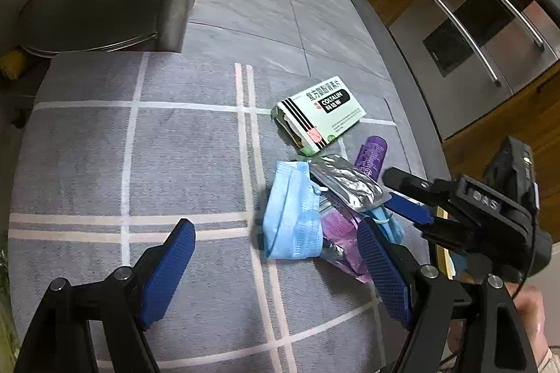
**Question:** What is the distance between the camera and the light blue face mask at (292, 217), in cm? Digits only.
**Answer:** 20.2

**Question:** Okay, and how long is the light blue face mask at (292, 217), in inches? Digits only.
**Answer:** 3.4

